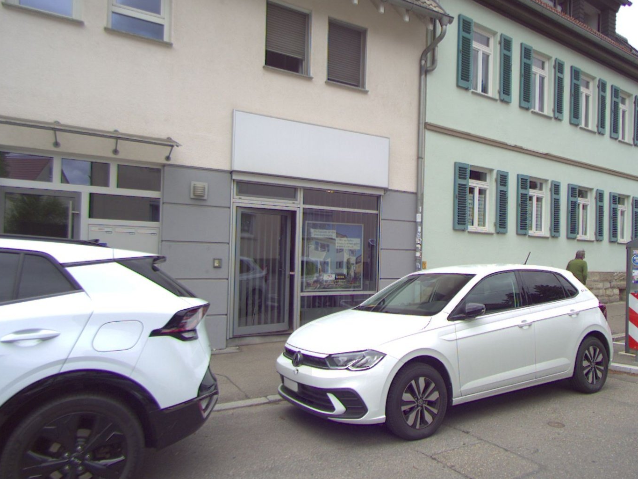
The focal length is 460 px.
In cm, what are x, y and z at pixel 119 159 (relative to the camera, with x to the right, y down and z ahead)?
(-290, -112, 700)

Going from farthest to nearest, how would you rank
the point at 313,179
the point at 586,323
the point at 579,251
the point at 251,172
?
the point at 579,251 > the point at 313,179 > the point at 251,172 > the point at 586,323

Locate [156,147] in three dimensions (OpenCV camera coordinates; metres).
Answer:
(-2.39, -1.30, 7.06)

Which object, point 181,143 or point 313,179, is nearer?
point 181,143

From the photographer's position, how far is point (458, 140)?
32.2ft

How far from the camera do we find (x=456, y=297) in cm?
430

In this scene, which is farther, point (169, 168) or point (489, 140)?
point (489, 140)

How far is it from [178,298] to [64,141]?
14.5ft

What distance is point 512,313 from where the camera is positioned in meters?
4.51

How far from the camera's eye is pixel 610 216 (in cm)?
1300

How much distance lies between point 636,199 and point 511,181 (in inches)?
259

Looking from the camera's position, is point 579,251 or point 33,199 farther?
point 579,251

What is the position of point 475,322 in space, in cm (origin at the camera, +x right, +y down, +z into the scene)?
(149, 76, 424)

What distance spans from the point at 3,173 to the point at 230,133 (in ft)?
11.6

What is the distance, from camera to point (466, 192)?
10100mm

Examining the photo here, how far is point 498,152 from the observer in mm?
10493

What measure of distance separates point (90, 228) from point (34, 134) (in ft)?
4.42

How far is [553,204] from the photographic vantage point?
1154cm

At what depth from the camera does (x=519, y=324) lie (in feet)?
14.7

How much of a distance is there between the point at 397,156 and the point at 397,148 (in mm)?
138

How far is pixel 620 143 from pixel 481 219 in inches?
264

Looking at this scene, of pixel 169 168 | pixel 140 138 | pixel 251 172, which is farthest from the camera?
pixel 251 172

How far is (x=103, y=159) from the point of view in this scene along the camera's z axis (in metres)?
6.89
